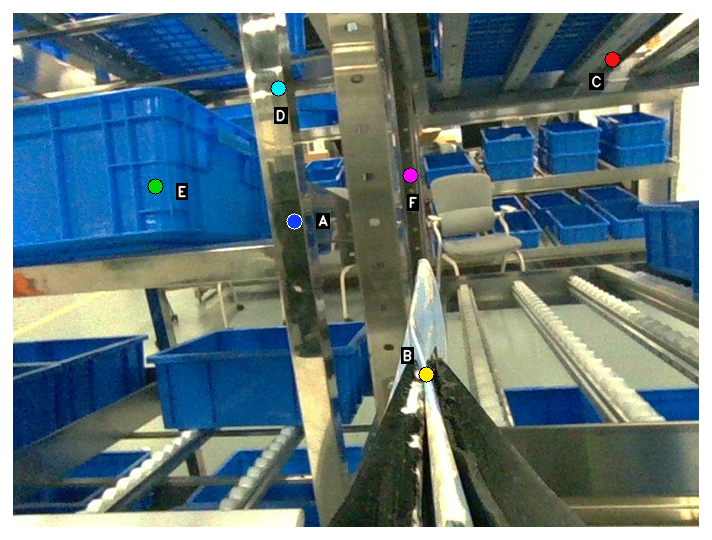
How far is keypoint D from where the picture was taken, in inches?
18.7 inches from the camera.
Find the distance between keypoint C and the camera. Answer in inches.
It's roughly 41.3 inches from the lens.
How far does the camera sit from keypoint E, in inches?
I'd say 21.1 inches.
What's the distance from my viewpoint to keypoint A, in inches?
About 19.9 inches from the camera.
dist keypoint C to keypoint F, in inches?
About 20.5 inches apart.
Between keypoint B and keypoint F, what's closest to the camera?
Pretty sure it's keypoint B.
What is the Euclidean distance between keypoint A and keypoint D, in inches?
Around 5.2 inches, point to point.
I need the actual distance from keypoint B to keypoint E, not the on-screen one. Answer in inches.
roughly 20.3 inches
